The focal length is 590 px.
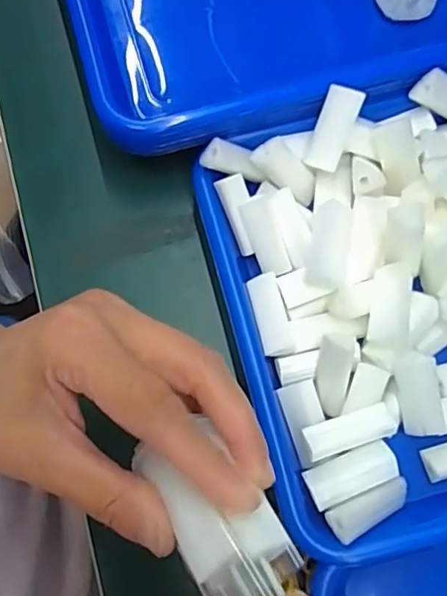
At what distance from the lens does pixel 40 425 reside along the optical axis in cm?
20.3

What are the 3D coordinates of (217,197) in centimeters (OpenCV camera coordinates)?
(-0.5, -5.8, 34.5)

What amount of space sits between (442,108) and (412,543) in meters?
0.245

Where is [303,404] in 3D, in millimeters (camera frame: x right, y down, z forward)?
(43, 59, 318)

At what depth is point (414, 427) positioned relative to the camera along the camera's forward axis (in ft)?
1.046

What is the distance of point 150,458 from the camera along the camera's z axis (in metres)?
0.211

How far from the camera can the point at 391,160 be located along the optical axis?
0.347m

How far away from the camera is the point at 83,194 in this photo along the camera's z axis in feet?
1.253

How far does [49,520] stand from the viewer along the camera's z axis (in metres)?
0.347

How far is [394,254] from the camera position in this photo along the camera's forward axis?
0.316 metres

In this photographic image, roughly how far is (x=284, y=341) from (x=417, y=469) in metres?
0.101

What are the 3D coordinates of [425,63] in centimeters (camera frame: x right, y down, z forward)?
(11.5, -13.3, 34.5)

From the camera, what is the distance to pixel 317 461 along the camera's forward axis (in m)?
0.306

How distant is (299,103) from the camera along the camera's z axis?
1.121 feet
